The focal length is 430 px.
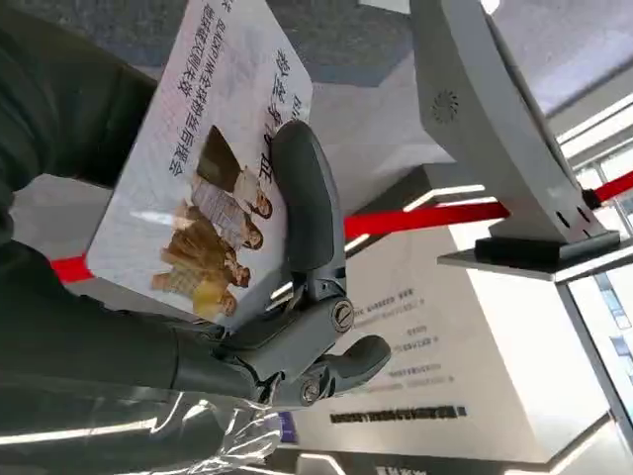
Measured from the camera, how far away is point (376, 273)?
3.83m

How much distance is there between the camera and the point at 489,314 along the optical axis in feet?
9.82

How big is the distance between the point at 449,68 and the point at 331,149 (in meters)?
1.35

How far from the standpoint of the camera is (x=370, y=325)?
13.045ft

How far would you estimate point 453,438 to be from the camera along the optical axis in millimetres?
3273

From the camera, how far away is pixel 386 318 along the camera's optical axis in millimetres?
3796

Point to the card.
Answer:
(203, 168)

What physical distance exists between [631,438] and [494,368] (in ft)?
4.12

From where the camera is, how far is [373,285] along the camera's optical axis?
3886mm

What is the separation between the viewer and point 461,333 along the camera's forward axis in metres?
3.14

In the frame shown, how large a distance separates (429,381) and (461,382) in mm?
324

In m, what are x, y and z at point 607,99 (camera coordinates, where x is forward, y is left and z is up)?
(2.849, -1.940, 0.920)

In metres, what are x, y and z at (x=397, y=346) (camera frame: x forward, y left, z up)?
(3.703, -0.697, -0.948)

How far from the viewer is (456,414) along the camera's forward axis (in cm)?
324.3

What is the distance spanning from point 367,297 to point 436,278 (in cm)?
86.8
